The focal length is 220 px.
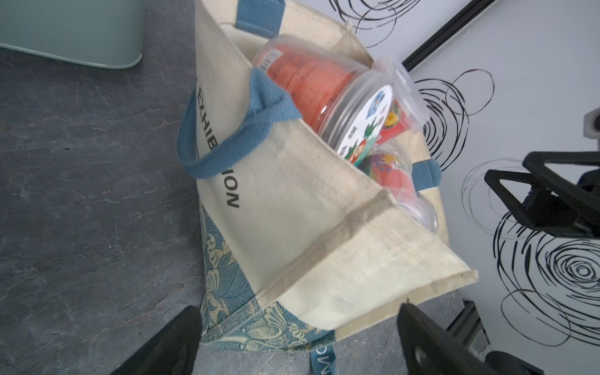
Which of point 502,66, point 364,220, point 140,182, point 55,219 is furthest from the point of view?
point 502,66

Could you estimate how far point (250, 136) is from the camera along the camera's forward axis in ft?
0.419

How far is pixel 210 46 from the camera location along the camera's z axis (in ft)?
0.436

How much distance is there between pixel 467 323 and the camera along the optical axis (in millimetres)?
562

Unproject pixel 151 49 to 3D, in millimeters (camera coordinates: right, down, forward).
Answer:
(-219, -190, 318)

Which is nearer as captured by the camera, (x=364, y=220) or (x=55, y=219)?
(x=364, y=220)

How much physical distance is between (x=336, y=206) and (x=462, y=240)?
69.6cm

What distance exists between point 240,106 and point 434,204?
27.5 cm

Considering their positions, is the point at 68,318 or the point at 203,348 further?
the point at 203,348

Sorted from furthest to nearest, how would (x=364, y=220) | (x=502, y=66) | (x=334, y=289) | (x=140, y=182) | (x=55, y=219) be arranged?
(x=502, y=66)
(x=140, y=182)
(x=55, y=219)
(x=334, y=289)
(x=364, y=220)

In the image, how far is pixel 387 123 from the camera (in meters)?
0.186

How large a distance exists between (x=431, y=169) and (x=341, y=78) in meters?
0.213

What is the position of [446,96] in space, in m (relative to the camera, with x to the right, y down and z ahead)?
(0.454, -0.266, 0.682)

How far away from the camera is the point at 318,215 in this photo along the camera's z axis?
5.67 inches

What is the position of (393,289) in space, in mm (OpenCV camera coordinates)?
(78, 81, 182)

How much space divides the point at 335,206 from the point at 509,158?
26.95 inches

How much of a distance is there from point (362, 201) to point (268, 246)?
0.289 feet

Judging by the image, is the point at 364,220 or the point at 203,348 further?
the point at 203,348

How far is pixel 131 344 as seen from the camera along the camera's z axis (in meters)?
0.199

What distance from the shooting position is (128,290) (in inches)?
8.28

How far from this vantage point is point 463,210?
0.643 m

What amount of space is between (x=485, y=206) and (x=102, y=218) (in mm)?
813

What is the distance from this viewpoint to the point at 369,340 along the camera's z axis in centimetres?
36.3
